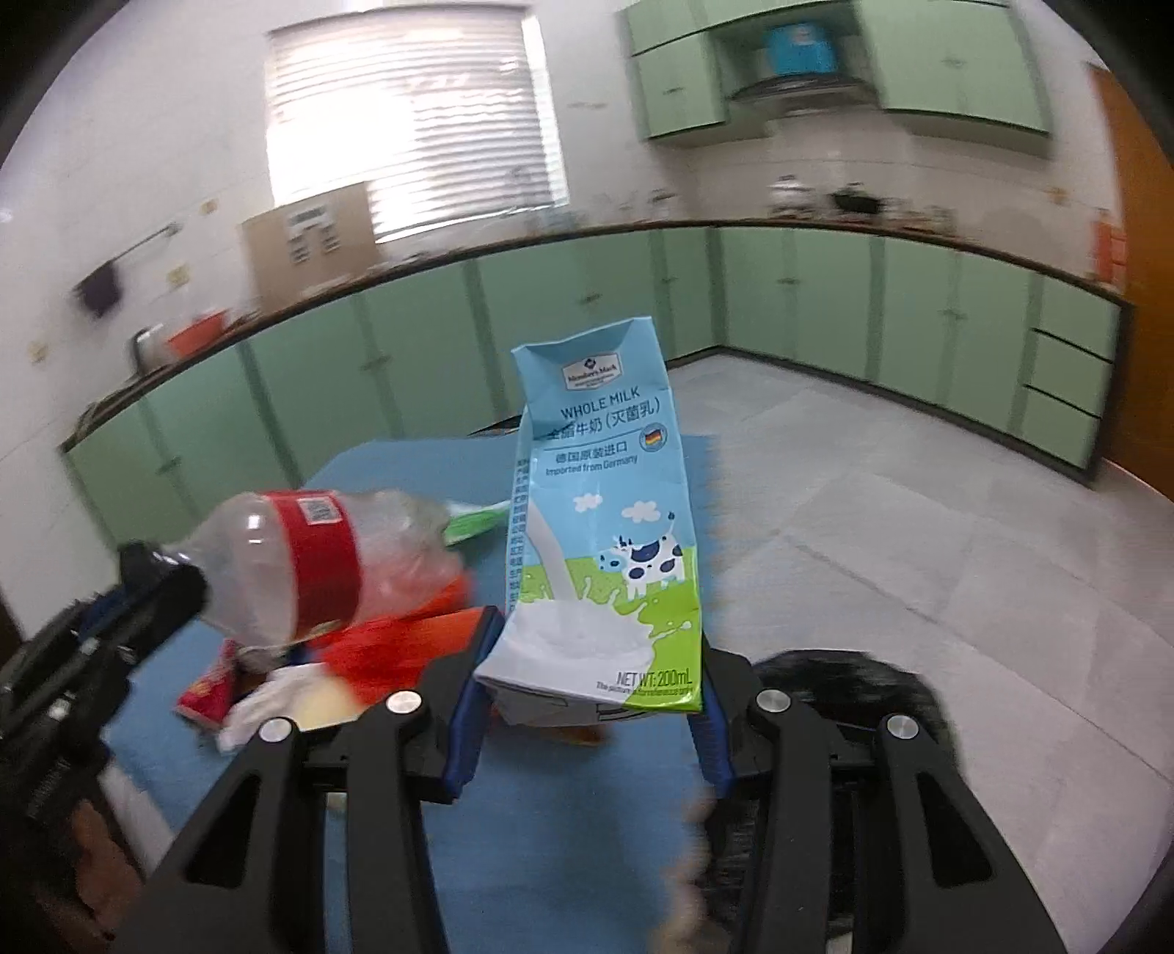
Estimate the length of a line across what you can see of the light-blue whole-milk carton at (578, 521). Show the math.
Real size ~ 4.9 cm
Opposite edges: (509, 524), (693, 518)
Size in pixels = sqrt((693 - 509)**2 + (524 - 518)**2) = 184 px
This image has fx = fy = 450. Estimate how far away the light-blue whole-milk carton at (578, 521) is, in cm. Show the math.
Distance = focal length * real size / size in pixels = 450 * 4.9 / 184 = 12.0 cm
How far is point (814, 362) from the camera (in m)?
1.978
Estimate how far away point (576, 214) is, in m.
2.142
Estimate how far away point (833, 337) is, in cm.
182.2
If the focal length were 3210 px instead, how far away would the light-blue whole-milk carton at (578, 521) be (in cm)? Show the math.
Distance = focal length * real size / size in pixels = 3210 * 4.9 / 184 = 85.5 cm
